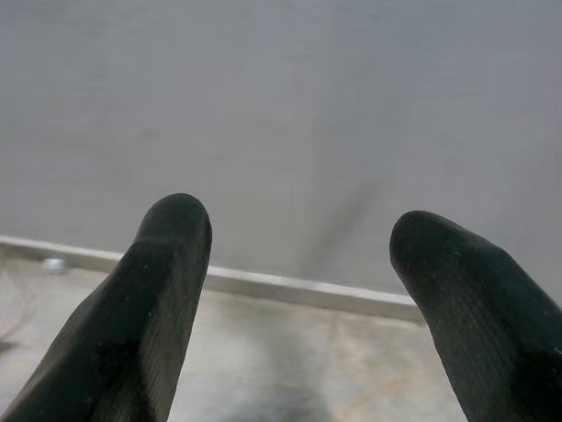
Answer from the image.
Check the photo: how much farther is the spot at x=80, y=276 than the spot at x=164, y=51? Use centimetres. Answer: 46 centimetres.
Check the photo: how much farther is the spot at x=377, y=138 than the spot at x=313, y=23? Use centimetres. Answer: 9 centimetres.
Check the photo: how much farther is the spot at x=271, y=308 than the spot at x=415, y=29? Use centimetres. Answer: 49 centimetres.
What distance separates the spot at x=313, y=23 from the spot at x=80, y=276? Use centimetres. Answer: 79 centimetres.
